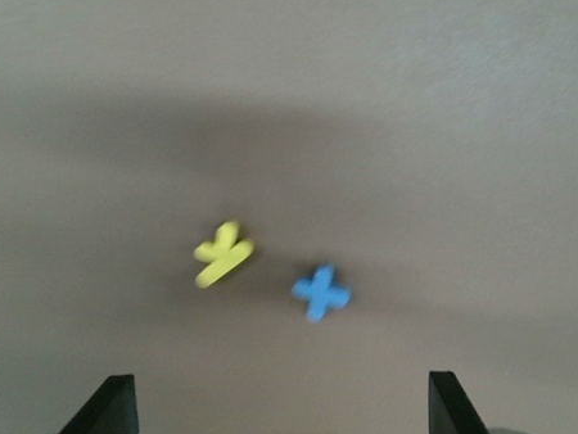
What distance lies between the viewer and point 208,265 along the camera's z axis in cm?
27.9

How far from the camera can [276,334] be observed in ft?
0.932

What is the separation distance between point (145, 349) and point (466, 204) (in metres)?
0.199

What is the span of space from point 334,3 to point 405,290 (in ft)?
0.503

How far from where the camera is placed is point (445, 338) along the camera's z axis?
0.273 m

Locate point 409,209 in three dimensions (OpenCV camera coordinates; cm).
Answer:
(6.3, -0.4, 25.8)

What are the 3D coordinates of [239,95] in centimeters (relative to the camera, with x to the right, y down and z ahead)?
(-2.5, -6.2, 25.4)

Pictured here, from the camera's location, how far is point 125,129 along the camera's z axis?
26.6 cm

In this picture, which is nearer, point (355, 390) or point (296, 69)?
point (296, 69)

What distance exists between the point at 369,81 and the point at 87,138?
0.151 metres

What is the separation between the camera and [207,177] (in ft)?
0.876

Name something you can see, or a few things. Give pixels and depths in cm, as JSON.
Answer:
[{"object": "blue letter", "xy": [321, 292], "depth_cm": 26.8}, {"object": "yellow letter", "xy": [224, 256], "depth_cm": 26.8}]

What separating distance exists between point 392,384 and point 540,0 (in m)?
0.215

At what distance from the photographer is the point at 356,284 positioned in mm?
271

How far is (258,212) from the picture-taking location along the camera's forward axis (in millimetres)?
268

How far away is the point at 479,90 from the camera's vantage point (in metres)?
0.239

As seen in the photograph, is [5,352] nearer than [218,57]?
No

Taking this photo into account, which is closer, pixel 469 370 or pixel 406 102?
pixel 406 102
